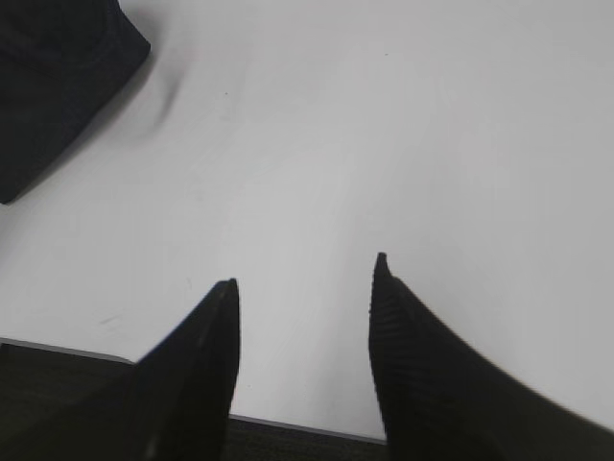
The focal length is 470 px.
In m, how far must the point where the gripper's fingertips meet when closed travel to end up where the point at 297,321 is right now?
0.228

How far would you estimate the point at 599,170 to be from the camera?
40.7cm

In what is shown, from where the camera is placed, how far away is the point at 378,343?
0.366ft

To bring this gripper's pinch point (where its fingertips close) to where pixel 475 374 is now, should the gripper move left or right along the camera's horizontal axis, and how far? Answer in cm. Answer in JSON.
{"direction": "right", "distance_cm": 2.8}

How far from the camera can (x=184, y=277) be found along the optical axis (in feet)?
1.204

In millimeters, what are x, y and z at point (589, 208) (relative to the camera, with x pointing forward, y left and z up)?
(385, -228, 3)

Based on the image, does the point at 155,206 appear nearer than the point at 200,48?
Yes

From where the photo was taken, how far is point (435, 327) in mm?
93

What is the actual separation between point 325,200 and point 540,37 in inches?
12.30

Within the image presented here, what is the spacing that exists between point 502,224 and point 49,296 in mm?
359

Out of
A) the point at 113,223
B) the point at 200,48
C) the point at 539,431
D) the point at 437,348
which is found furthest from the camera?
the point at 200,48

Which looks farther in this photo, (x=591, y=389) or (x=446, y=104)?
(x=446, y=104)

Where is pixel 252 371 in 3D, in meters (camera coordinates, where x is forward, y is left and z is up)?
(0.324, 0.039, -0.108)

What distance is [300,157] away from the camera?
431 millimetres

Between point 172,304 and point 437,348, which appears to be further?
point 172,304

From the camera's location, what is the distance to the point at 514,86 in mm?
470

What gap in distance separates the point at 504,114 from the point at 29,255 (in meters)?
0.436

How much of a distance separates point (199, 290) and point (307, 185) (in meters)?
0.128

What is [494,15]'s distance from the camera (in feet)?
1.756

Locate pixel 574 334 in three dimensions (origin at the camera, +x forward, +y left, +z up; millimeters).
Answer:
(328, -183, -84)

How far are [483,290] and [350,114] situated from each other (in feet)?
0.681

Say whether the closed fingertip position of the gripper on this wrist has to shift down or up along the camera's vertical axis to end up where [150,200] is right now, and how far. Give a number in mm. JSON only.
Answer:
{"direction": "up", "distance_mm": 37}

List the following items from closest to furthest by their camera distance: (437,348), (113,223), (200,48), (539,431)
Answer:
(539,431), (437,348), (113,223), (200,48)

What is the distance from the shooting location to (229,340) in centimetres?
10.6

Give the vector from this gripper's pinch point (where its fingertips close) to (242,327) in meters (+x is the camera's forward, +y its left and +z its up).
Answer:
(0.221, 0.047, -0.058)

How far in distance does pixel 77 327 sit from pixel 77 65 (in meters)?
0.227

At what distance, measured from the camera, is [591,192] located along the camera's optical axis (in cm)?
39.5
